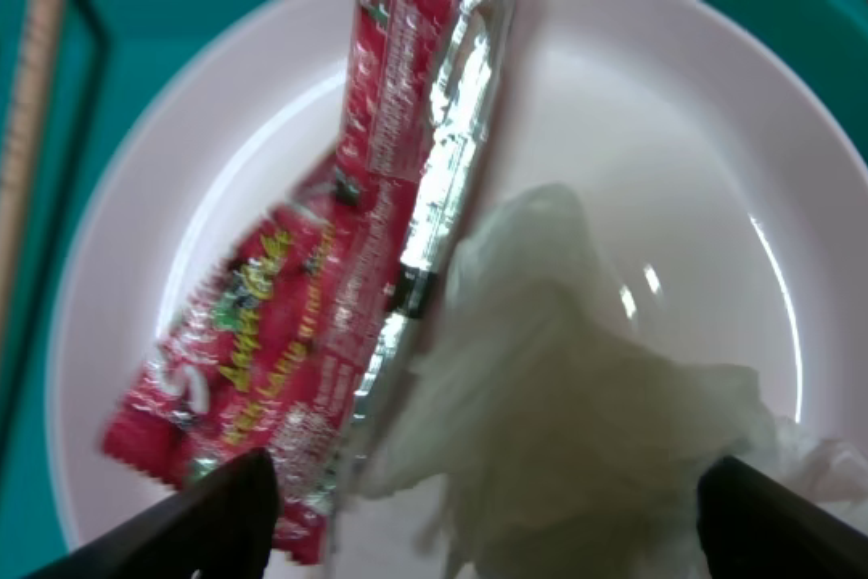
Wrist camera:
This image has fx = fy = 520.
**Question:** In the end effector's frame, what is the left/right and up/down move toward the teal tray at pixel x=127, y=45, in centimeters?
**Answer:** The in-plane displacement from the gripper axis to the teal tray at pixel x=127, y=45 amounts to 10.9 cm left and 7.3 cm up.

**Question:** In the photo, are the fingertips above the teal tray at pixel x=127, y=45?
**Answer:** No.

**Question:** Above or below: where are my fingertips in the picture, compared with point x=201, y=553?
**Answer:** The fingertips appear above point x=201, y=553 in the picture.

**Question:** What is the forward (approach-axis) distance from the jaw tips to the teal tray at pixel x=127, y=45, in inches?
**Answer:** The axial distance from the jaws to the teal tray at pixel x=127, y=45 is 3.9 in.

